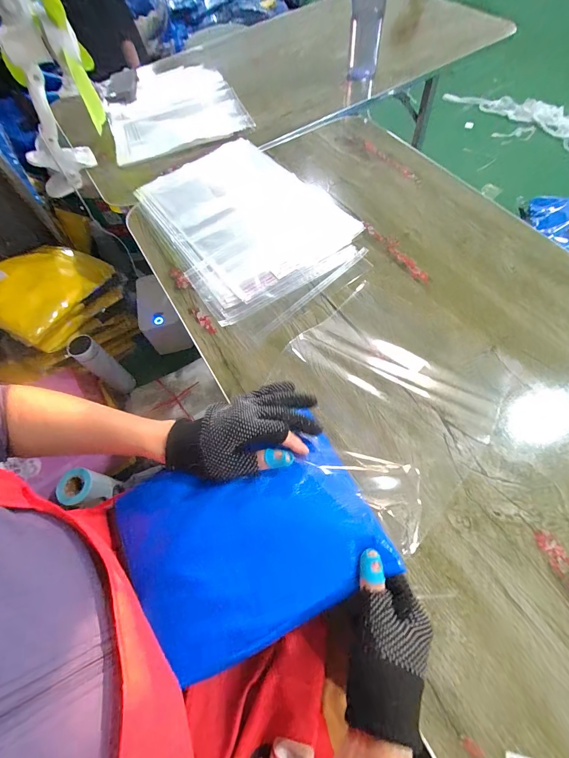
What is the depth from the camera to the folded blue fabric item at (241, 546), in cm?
31.6
